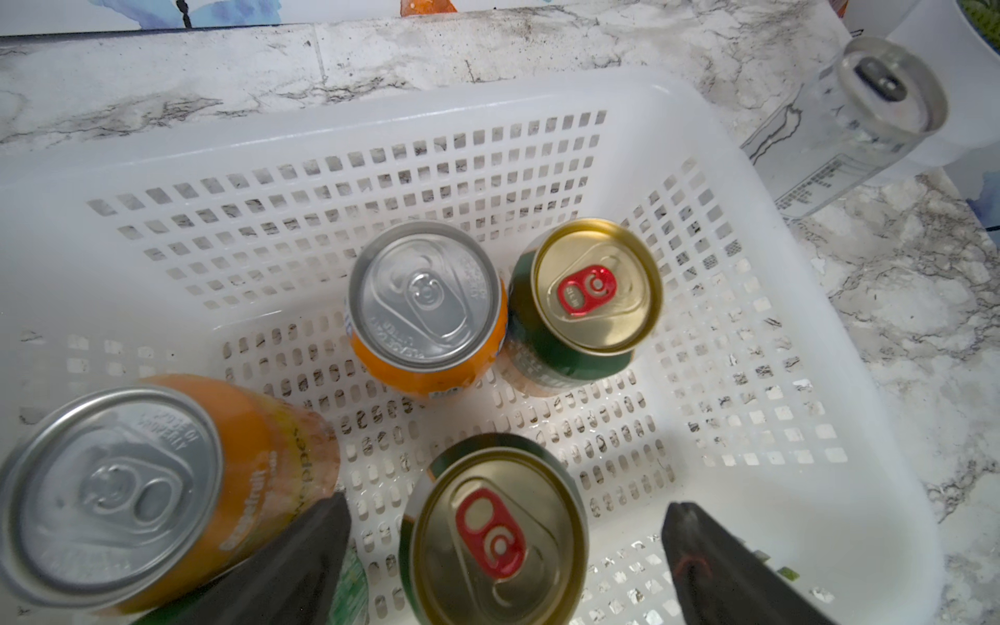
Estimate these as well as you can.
### For the fingers to point straight at the dark green gold-topped can at (496, 535), how much horizontal and vertical travel is needed?
The offset is 3 mm to the left and 17 mm down.

### How far is the fingertip position from the white basket at (162, 158)?
About 186 mm straight-line.

### remaining gripper advance to the dark green gold-topped can at (496, 535)?
Still 6 mm.

